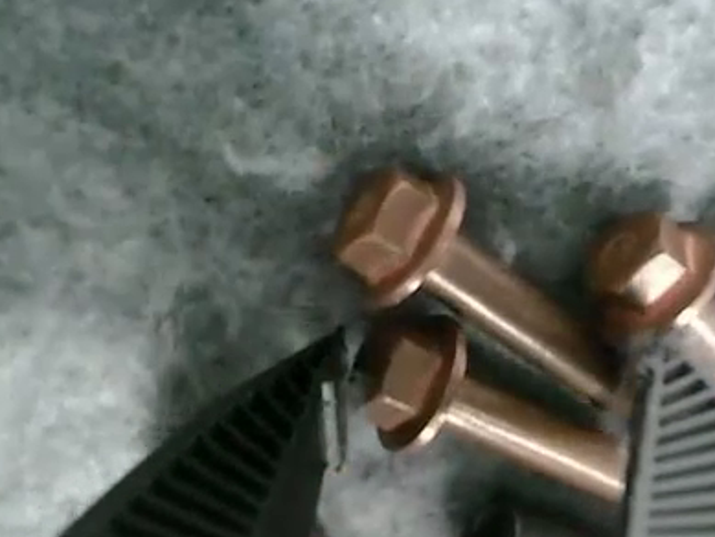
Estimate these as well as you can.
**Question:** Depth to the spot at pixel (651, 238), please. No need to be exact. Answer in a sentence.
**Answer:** It's 107 mm away.

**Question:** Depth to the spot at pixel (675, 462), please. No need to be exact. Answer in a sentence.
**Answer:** It's 94 mm away.

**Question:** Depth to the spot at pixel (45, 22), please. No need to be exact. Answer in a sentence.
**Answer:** It's 97 mm away.

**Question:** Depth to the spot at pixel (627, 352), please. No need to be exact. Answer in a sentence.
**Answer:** It's 115 mm away.

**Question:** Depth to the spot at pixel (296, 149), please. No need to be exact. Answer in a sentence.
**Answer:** It's 104 mm away.

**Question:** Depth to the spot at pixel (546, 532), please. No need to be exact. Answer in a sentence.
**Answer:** It's 122 mm away.

